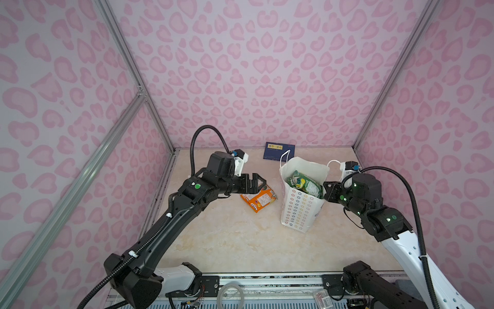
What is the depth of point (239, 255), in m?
0.82
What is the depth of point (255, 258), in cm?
81.6
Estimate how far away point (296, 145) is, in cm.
124.7
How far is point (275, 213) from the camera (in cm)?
95.1
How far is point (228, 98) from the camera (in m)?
1.00
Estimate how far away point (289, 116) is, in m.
1.10
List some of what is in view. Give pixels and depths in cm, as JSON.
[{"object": "aluminium frame strut", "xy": [139, 100], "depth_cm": 88.2}]
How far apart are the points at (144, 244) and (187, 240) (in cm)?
48.8
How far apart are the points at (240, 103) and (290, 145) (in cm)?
41.5
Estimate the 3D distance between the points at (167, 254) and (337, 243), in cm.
74.5
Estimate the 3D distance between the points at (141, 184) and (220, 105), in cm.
56.5
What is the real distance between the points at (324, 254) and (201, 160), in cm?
83.8
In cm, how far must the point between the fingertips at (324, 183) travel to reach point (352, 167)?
13.8
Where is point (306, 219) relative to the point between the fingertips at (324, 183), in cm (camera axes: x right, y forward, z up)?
-4.9, 7.1, -15.6
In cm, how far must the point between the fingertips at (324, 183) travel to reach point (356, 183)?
20.6
